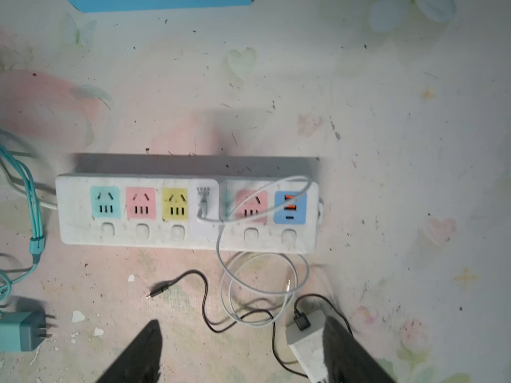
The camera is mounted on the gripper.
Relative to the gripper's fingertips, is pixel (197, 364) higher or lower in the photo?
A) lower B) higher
A) lower
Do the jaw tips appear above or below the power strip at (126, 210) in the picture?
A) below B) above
A) below
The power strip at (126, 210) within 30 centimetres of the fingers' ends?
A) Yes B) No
A) Yes
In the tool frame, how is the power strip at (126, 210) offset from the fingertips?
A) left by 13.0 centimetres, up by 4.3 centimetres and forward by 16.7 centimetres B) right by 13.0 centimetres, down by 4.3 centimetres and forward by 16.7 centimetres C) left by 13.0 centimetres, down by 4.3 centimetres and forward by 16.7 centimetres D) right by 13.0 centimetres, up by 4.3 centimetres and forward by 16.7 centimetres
C) left by 13.0 centimetres, down by 4.3 centimetres and forward by 16.7 centimetres
